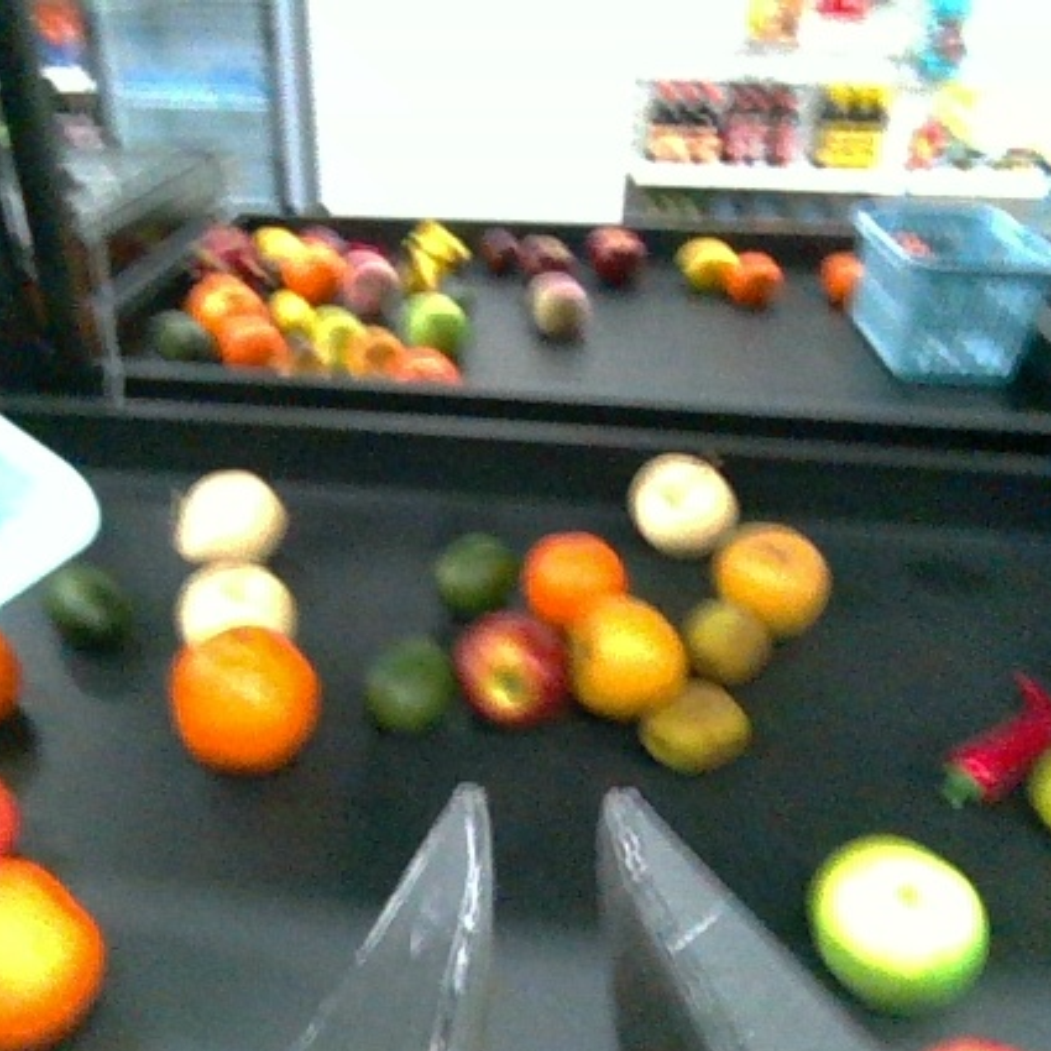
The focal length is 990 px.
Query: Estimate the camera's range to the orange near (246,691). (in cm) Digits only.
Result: 64.2
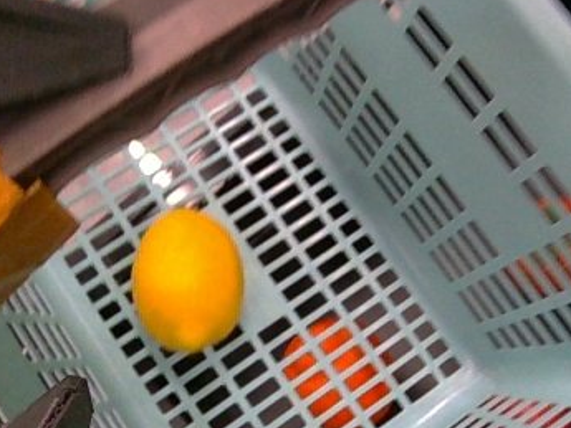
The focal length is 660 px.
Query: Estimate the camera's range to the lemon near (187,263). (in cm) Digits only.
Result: 37.2
